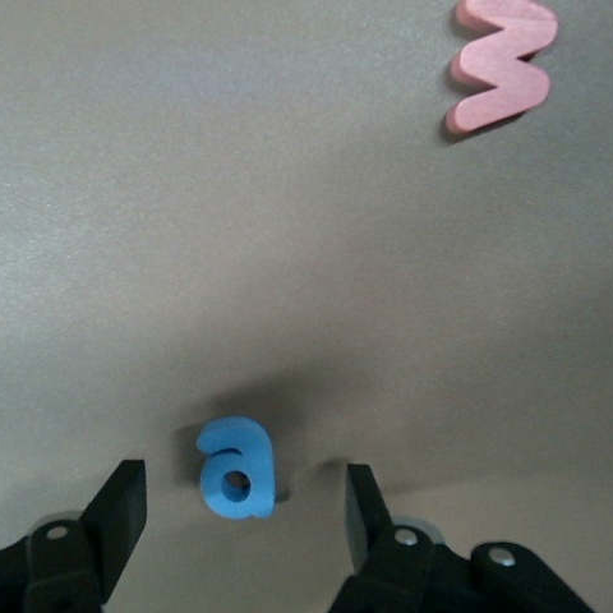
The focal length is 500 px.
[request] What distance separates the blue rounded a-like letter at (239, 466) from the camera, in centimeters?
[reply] It's 15.7cm away.
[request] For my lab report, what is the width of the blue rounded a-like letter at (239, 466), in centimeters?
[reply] I'd say 2.3cm.
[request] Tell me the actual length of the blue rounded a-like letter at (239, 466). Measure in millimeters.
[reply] Somewhere around 34mm.
